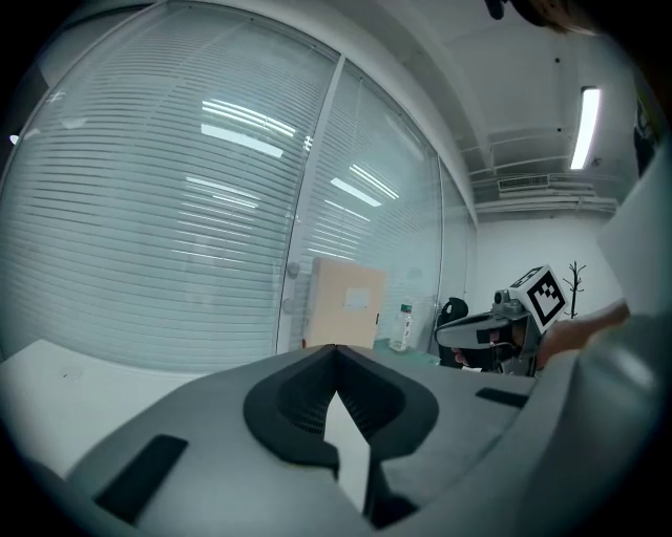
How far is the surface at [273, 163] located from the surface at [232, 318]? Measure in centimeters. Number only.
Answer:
42.4
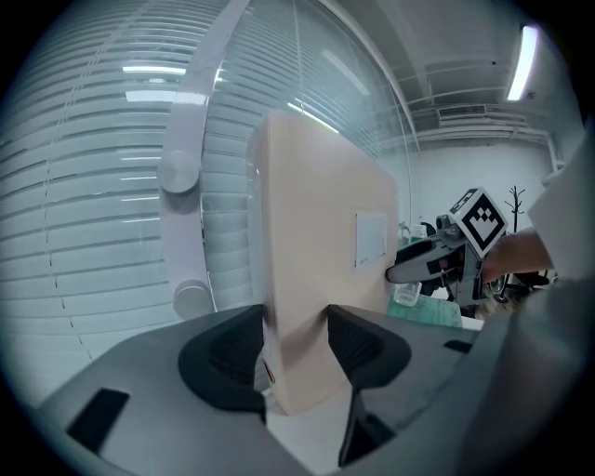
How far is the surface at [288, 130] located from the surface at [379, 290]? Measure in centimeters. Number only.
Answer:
18.8
